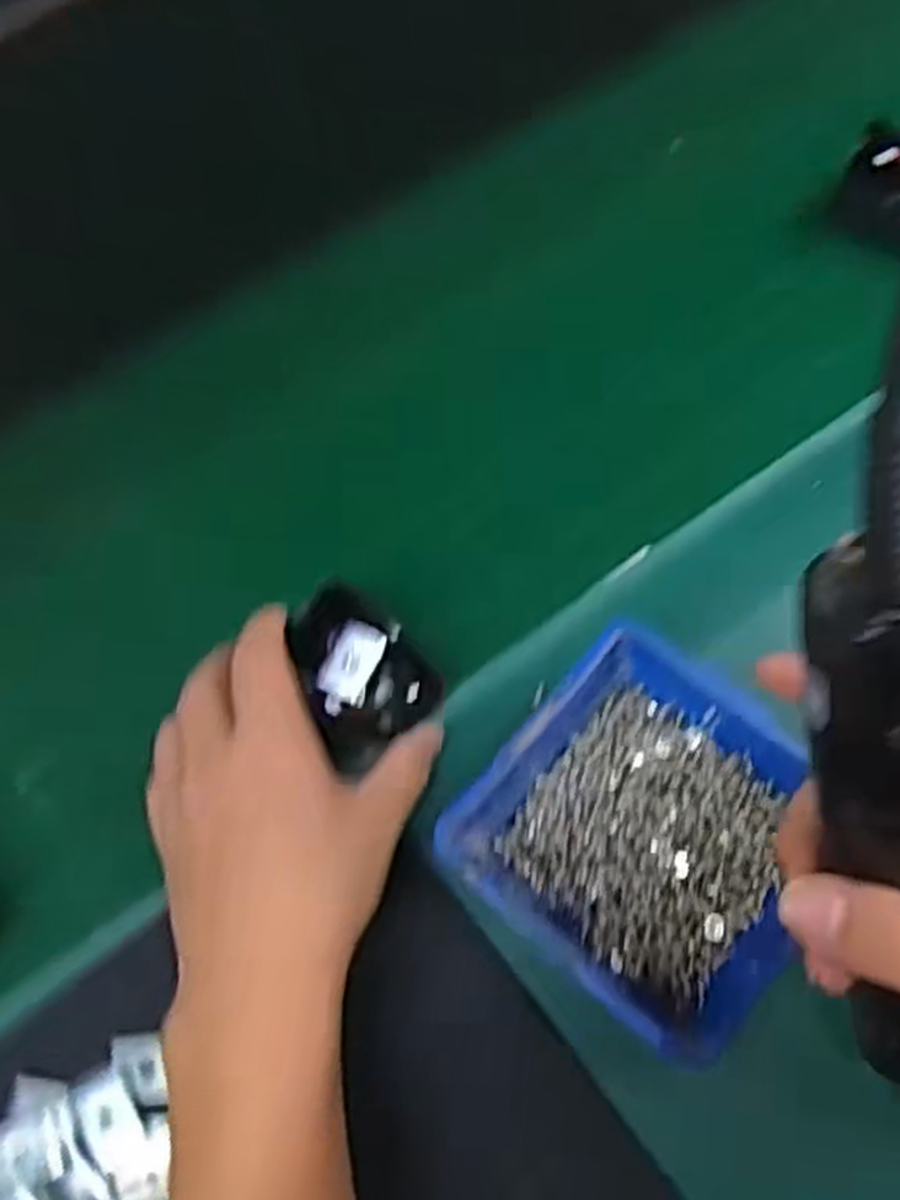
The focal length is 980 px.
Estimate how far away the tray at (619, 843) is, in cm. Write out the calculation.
Endpoints: (510, 734), (787, 960)
Actual size ≈ 13.5 cm
Size in pixels = √((787 − 510)² + (960 − 734)²) = 357 px
Distance = focal length × actual size ÷ size in pixels = 980 × 13.5 ÷ 357 = 37.1 cm
